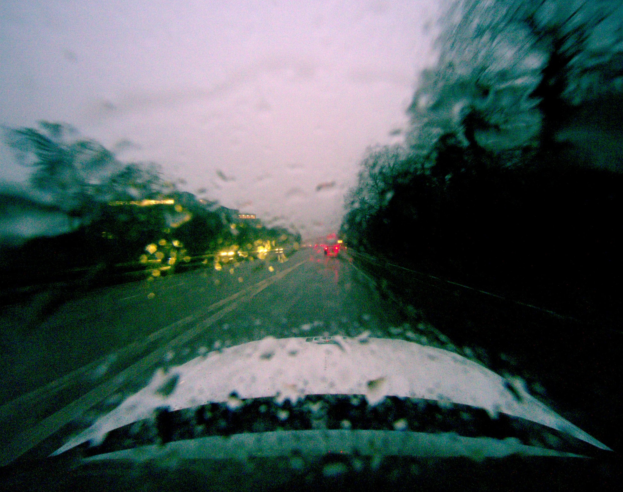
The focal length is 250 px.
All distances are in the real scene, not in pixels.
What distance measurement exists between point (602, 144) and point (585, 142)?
206mm

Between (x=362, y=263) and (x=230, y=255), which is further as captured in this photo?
(x=230, y=255)

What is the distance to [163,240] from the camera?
4350 cm

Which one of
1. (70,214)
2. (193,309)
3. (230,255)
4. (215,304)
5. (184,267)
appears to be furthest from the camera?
(230,255)

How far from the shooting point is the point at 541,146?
3325 mm

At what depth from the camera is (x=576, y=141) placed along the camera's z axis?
3157 mm

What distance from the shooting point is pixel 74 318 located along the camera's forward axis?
6.07m

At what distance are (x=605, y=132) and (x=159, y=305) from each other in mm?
9154

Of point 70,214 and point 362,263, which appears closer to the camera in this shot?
point 362,263

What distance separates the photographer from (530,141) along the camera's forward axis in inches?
134

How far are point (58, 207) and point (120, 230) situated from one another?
13.4 meters

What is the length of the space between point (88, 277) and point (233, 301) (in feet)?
31.0

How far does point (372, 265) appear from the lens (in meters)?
16.4

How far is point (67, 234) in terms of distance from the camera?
109ft

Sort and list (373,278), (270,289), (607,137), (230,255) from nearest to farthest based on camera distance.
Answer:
1. (607,137)
2. (270,289)
3. (373,278)
4. (230,255)

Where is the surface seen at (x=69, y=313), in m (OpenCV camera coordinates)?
(-6.01, 1.66, 6.61)

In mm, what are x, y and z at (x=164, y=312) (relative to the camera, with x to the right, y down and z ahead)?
(-3481, 1560, 6229)

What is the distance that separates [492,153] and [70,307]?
10.4 m

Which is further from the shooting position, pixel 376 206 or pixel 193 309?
pixel 376 206

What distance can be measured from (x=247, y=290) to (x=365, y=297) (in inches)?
153

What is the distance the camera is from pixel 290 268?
15.9 m

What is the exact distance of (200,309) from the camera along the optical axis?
239 inches

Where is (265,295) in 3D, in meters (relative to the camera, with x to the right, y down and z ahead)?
(-1.38, 1.49, 7.80)
